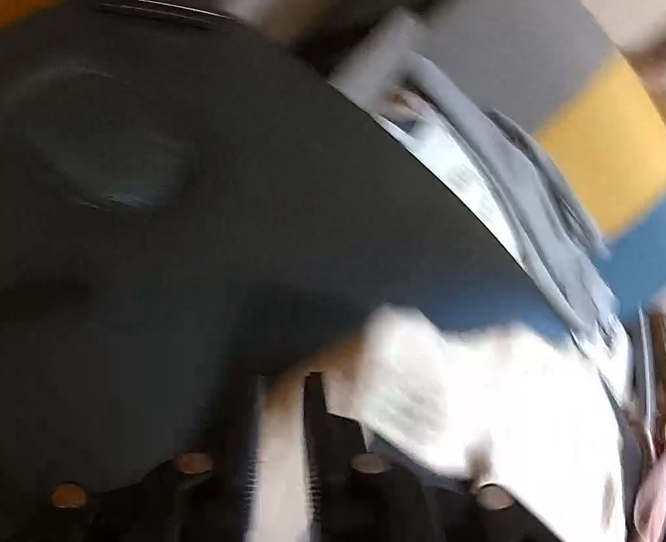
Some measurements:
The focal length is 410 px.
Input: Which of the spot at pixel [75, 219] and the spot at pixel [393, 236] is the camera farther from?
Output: spot at pixel [393, 236]
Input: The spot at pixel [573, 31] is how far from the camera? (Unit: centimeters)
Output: 72.6
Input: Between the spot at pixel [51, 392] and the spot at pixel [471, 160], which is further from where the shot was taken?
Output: spot at pixel [471, 160]
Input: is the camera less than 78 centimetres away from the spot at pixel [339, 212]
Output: Yes.
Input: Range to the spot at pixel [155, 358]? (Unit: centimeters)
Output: 23.2
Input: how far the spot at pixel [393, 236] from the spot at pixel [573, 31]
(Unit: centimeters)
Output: 82.1
